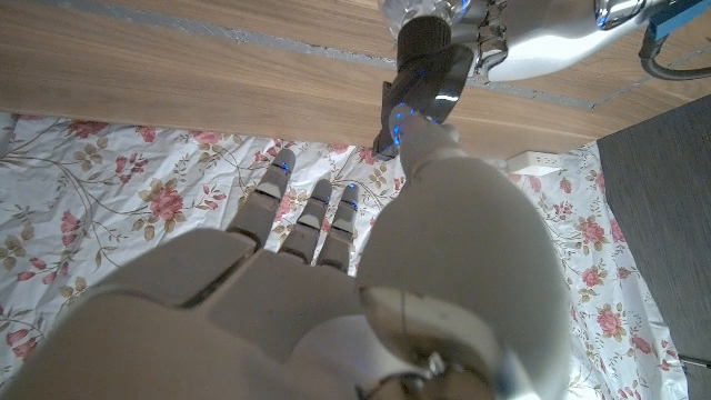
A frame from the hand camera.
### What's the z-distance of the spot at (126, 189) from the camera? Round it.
about 0.47 metres

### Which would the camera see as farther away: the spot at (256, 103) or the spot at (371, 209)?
the spot at (371, 209)

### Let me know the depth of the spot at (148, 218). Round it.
about 0.47 metres

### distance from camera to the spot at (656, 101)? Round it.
about 0.53 metres

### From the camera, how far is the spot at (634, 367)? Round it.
about 0.71 metres

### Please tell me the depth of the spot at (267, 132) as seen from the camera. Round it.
about 0.54 metres

